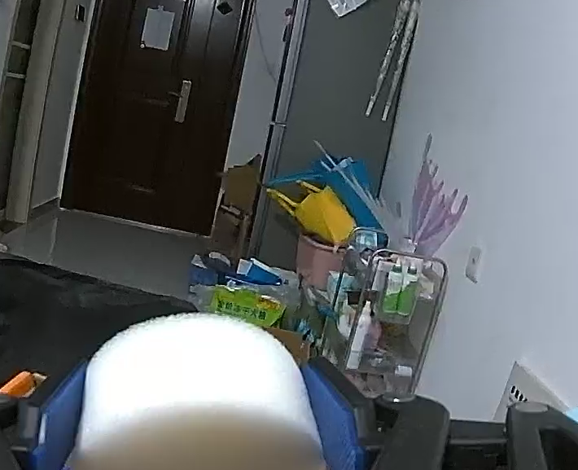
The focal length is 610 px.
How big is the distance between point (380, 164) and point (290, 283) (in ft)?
2.39

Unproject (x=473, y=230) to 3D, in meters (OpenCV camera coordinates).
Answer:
(0.540, -0.010, 1.726)

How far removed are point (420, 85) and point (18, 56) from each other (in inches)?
92.21

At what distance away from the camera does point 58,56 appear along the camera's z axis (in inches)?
149.16

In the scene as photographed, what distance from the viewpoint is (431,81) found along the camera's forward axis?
2.38 m

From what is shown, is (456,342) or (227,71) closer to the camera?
(456,342)

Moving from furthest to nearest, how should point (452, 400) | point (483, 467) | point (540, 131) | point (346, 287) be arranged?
point (346, 287) → point (452, 400) → point (540, 131) → point (483, 467)

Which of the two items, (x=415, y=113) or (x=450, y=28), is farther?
(x=415, y=113)

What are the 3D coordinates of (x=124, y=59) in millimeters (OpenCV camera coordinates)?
(-1216, -1319, 4326)

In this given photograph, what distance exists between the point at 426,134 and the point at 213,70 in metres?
2.50

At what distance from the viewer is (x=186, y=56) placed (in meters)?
4.37

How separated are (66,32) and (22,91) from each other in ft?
1.98

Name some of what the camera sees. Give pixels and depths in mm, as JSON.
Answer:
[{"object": "black bag", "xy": [32, 322], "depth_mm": 988}, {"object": "dark door", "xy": [162, 94], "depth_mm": 4412}, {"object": "white foam cylinder", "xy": [199, 423], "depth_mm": 114}, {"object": "grey refrigerator", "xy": [333, 102], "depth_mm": 2775}]

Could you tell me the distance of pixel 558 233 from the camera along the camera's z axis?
4.130 feet

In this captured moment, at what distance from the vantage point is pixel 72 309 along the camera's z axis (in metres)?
1.01

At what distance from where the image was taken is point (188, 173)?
455.7 cm

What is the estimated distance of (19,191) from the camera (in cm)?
361.2

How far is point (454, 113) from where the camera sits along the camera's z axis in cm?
205.4
